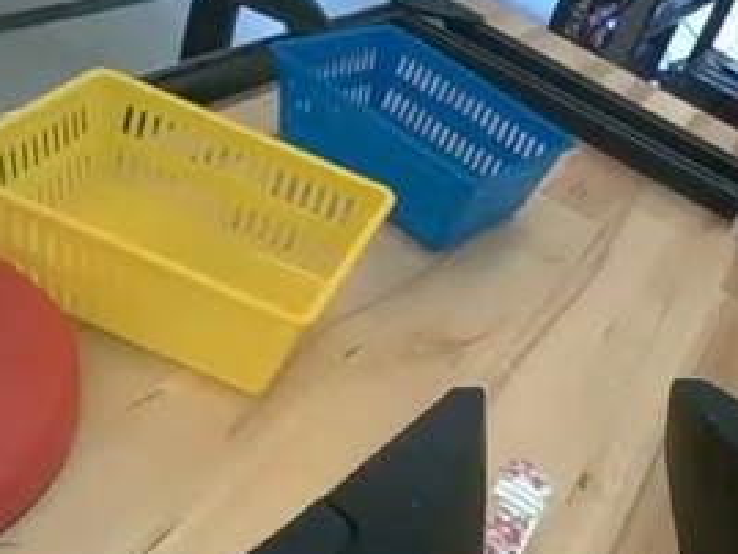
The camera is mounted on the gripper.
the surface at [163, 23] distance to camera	259 cm.
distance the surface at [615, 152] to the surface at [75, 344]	44 cm.
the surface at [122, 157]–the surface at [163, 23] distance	229 cm.
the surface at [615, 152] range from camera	66 cm.
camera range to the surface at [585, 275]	51 cm.
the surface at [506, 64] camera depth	71 cm.
